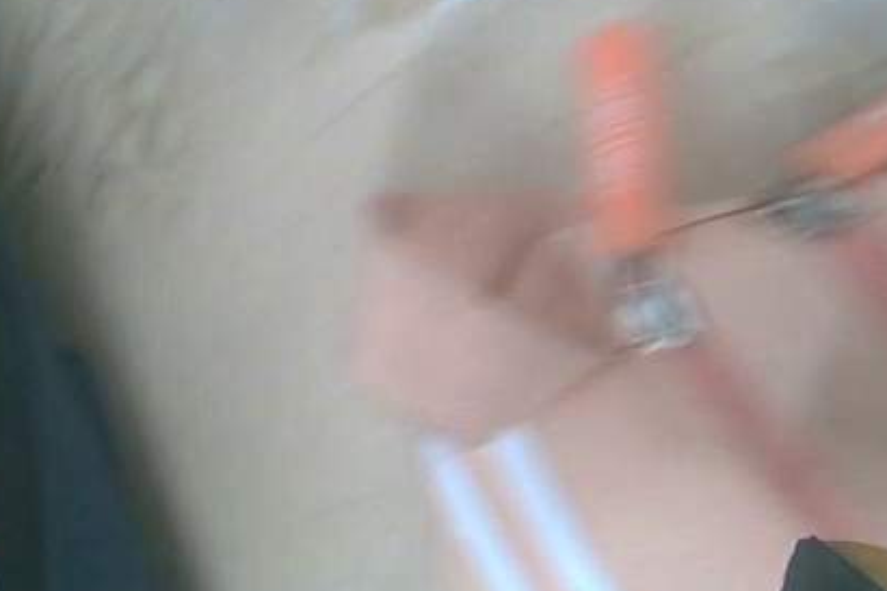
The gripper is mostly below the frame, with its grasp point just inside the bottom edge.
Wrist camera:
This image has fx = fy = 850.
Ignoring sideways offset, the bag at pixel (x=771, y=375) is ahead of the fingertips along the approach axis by 0.040 metres.
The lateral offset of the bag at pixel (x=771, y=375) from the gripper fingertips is 0.058 metres to the right.
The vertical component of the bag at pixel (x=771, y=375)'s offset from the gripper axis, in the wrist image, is 0.001 metres up.
